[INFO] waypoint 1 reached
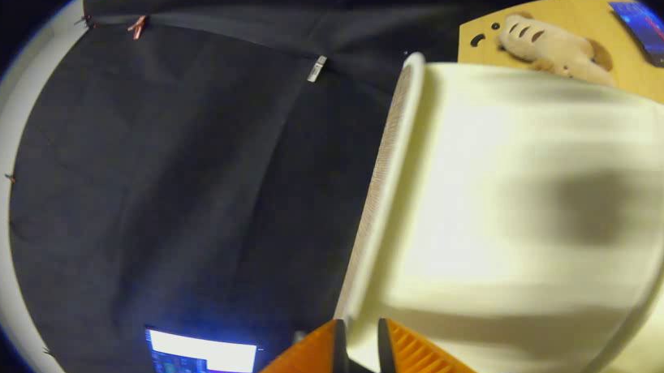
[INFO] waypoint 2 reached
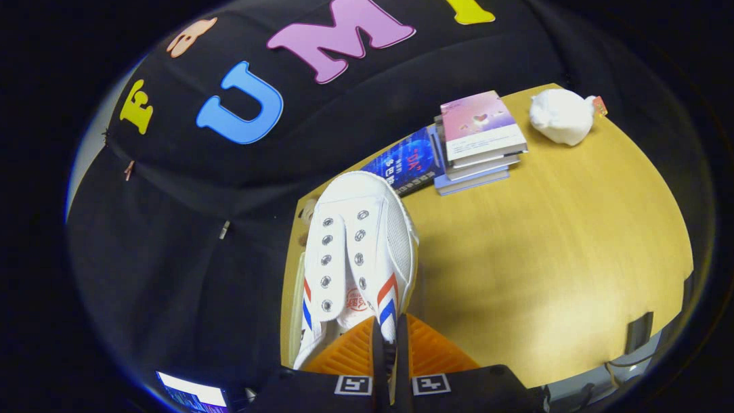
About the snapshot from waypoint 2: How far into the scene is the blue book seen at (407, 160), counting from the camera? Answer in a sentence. Seen from the camera, the blue book seen at (407, 160) lies at a depth of 54.1cm.
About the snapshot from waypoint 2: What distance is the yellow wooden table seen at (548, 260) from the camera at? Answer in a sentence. From where the picture was taken, the yellow wooden table seen at (548, 260) is about 26.1cm away.
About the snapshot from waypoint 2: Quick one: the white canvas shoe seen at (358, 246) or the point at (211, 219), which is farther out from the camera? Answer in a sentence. Between the point at (211, 219) and the white canvas shoe seen at (358, 246), the object deeper in the scene is the point at (211, 219).
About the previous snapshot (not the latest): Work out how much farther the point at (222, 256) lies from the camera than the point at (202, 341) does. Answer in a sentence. The point at (222, 256) is farther from the camera than the point at (202, 341) by 17.4cm.
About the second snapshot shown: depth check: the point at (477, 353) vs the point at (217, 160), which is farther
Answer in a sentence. In terms of distance to the camera, between the point at (477, 353) and the point at (217, 160) the larger belongs to the point at (217, 160).
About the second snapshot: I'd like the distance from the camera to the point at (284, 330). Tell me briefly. The point at (284, 330) appears at a camera distance of 63.3cm.
